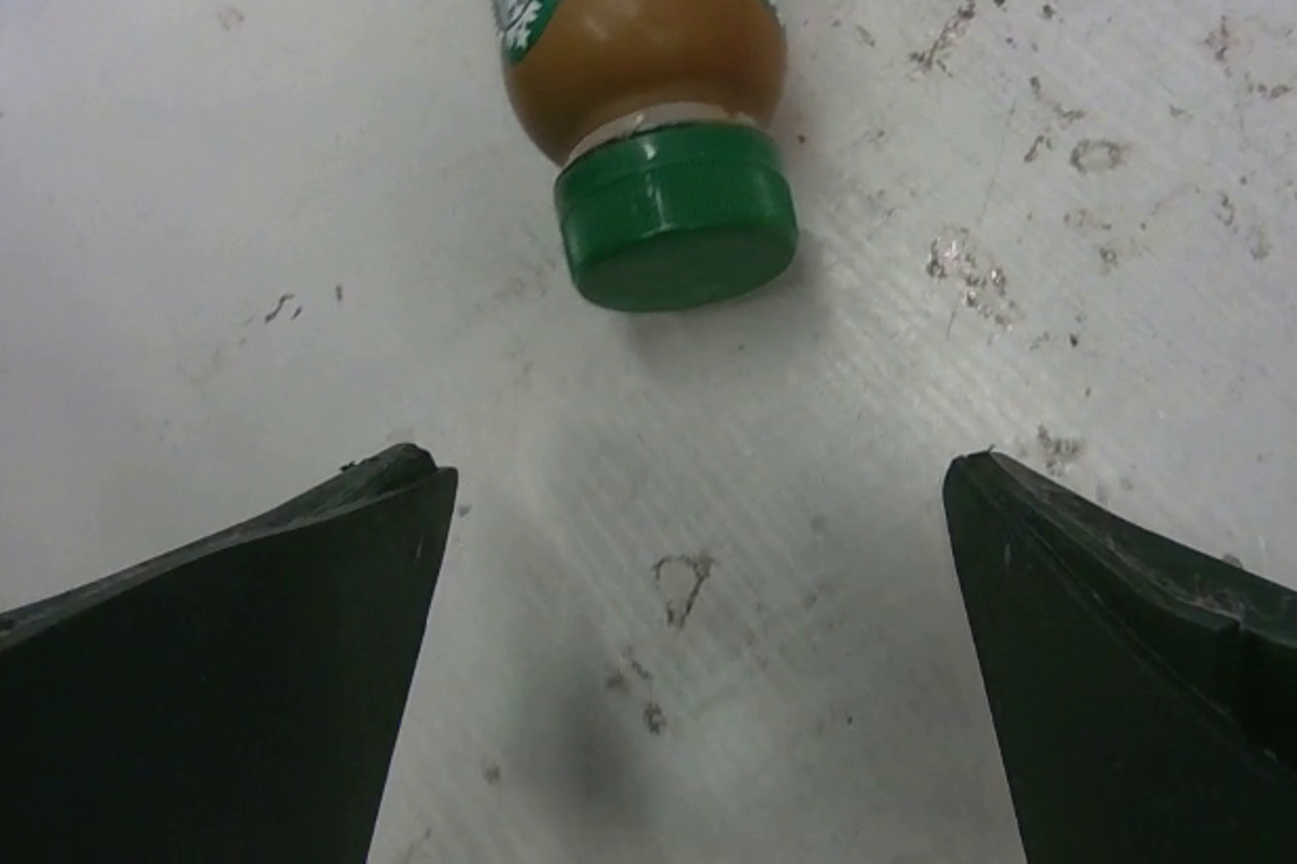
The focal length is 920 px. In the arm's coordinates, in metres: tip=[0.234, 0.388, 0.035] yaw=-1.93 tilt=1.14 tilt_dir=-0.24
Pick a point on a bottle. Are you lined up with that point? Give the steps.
Bottle: at (644, 49)
Going straight down, the gripper lands at: (734, 486)
Gap right in the picture ≈ -0.003 m
Gap up in the picture ≈ 0.064 m
Picture right, in the arm's axes = (cos(yaw), sin(yaw)) = (cos(-1.93), sin(-1.93)) = (-0.352, -0.936)
Picture up, in the arm's axes = (-sin(yaw), cos(yaw)) = (0.936, -0.352)
Move = gap right × picture right + gap up × picture up = -0.003 × (-0.352, -0.936) + 0.064 × (0.936, -0.352) = (0.061, -0.020) m
Goal = tip + move = (0.234, 0.388) + (0.061, -0.020) = (0.295, 0.368) m
Length of the move = √(0.061² + (-0.020)²) = 0.064 m
Lined up (within 0.02 m)? 0.064 ≥ 0.02, so no
